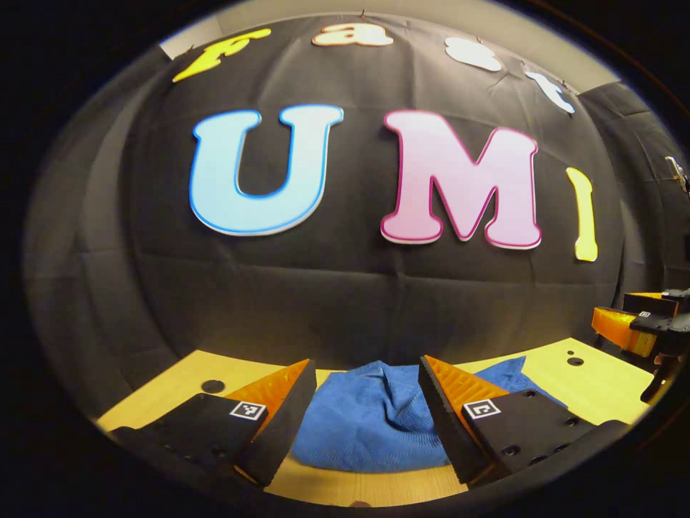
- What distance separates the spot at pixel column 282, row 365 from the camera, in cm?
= 49.1
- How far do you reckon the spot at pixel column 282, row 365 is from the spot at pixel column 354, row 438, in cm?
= 30.8
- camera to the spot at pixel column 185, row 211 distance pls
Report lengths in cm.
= 41.1
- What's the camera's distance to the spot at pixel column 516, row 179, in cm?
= 35.1
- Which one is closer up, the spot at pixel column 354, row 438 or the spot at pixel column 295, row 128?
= spot at pixel column 354, row 438
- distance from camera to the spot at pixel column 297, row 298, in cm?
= 44.1
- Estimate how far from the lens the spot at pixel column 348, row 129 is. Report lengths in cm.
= 37.6
